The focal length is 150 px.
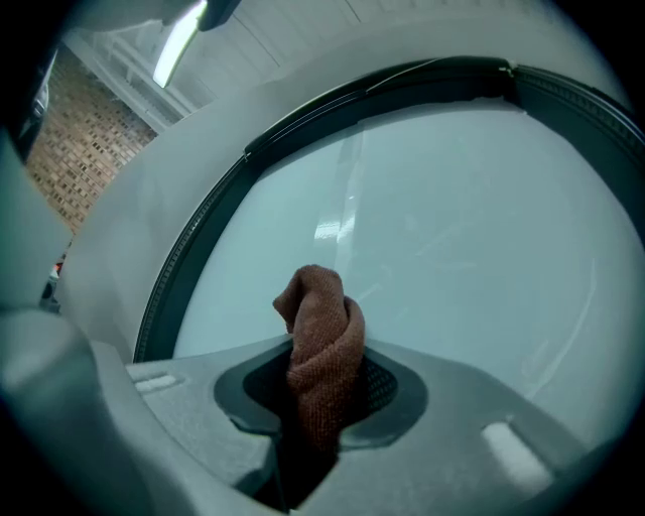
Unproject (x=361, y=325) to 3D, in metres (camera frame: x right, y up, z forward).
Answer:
(0.022, -0.040, 0.083)

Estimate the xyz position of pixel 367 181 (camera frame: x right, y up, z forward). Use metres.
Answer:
(0.058, 0.100, 0.186)

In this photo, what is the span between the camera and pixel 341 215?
0.583 feet

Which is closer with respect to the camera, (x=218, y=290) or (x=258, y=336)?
(x=258, y=336)

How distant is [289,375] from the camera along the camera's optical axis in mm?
69

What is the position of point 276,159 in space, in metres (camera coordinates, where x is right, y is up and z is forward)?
(-0.177, 0.364, 0.499)

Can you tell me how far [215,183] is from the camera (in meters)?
0.45

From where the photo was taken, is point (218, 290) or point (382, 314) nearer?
point (382, 314)

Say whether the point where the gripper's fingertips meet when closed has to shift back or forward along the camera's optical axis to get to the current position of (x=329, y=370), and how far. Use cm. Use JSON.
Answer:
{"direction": "back", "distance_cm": 4.1}

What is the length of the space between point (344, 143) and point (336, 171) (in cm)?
12.6

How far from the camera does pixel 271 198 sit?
0.33 meters

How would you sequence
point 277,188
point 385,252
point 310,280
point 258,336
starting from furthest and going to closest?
point 277,188 → point 258,336 → point 385,252 → point 310,280

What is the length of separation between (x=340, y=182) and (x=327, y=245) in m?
0.11

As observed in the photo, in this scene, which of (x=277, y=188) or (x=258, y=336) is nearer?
(x=258, y=336)

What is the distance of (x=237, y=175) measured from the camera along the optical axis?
44.7cm

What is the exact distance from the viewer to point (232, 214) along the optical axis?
43.5 cm

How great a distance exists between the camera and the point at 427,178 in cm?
13.9

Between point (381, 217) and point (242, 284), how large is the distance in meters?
0.21

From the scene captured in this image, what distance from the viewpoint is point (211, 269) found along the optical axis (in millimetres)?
320

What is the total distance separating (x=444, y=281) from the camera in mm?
90

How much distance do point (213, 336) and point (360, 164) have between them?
14.19 inches

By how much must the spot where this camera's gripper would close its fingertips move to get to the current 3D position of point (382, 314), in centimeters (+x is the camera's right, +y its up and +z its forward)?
(5.0, 1.1, -0.4)

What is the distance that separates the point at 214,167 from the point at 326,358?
67.4 cm

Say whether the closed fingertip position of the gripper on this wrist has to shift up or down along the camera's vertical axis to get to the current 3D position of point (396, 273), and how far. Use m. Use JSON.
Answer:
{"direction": "up", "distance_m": 0.040}

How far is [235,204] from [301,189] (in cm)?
30.8

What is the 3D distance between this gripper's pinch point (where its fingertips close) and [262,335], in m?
0.08

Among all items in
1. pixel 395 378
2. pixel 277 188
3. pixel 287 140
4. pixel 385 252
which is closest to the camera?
pixel 395 378
